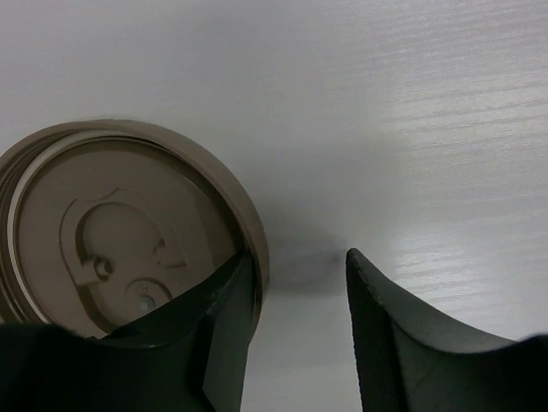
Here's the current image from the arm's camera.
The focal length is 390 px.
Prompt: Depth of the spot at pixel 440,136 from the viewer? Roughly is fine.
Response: 0.13 m

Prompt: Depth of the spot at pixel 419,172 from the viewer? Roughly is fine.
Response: 0.14 m

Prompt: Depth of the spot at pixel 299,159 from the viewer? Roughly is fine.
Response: 0.14 m

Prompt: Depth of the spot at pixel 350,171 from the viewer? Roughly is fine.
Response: 0.14 m

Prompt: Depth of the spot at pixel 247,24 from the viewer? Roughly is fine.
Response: 0.13 m

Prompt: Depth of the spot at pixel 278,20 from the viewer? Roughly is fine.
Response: 0.13 m

